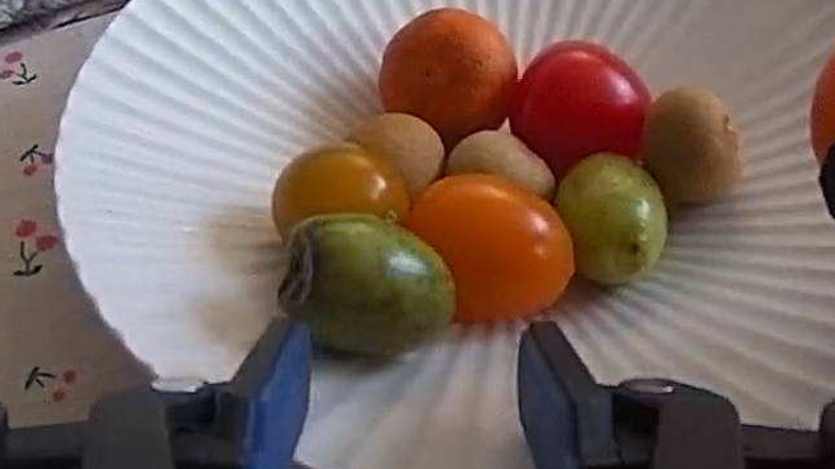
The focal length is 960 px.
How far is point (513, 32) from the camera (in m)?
0.284
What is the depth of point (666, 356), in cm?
19.2
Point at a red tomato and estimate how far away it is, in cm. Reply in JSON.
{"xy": [577, 102], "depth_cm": 23.6}
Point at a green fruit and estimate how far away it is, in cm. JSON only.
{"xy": [362, 282], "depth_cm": 17.7}
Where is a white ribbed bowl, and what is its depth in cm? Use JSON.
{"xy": [248, 61], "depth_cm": 26.0}
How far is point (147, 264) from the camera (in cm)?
19.5
